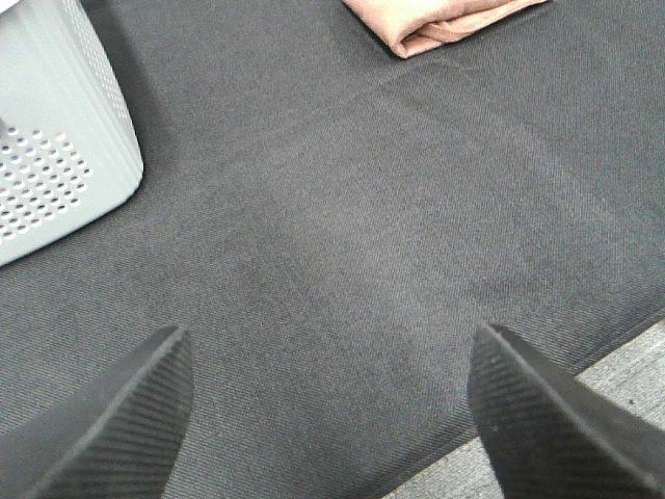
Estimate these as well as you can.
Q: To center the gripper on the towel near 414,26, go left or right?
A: right
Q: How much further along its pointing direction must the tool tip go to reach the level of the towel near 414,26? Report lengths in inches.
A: 16.0
